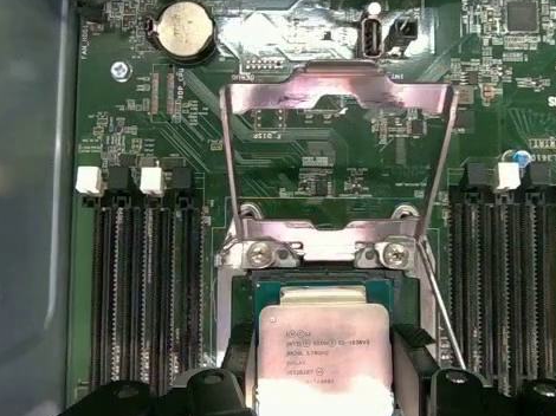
Prompt: Between the circuit board seen at column 550, row 96 and the chip seen at column 521, row 11, how far is it?
a) 3.3 centimetres
b) 1.6 centimetres
c) 0.8 centimetres
Response: a

Prompt: What is the distance between the camera and the chip seen at column 521, row 11?
a) 12.0 centimetres
b) 17.1 centimetres
c) 8.5 centimetres
d) 24.4 centimetres
Response: b

Prompt: Please check if the chip seen at column 521, row 11's width goes beyond 2.3 centimetres.
a) No
b) Yes
Response: a

